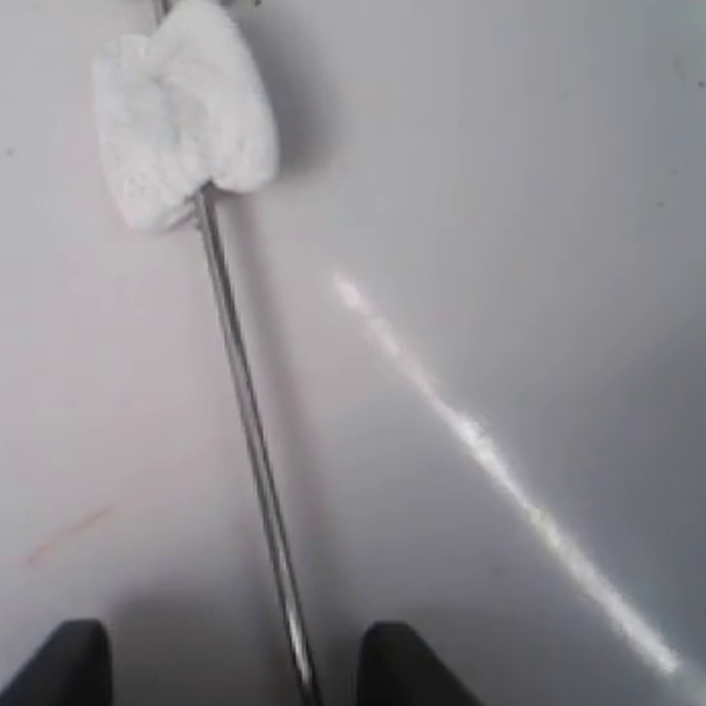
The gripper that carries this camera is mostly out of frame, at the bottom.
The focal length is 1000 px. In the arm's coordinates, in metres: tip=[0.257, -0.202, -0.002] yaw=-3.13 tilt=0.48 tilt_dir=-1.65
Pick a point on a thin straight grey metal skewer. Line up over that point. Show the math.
Thin straight grey metal skewer: at (266, 484)
Going straight down, the gripper lands at: (236, 684)
Gap right in the picture ≈ 0.003 m
Gap up in the picture ≈ 0.026 m
Picture right, in the arm's axes = (cos(yaw), sin(yaw)) = (cos(-3.13), sin(-3.13)) = (-1.000, -0.012)
Picture up, in the arm's axes = (-sin(yaw), cos(yaw)) = (0.012, -1.000)
Move = gap right * picture right + gap up * picture up = 0.003 * (-1.000, -0.012) + 0.026 * (0.012, -1.000) = (-0.003, -0.026) m
Target = tip + move = (0.257, -0.202) + (-0.003, -0.026) = (0.254, -0.228) m
Distance to move = sqrt((-0.003)^2 + (-0.026)^2) = 0.026 m
Lined up to begin with (within 0.02 m)? 0.026 >= 0.02, so no
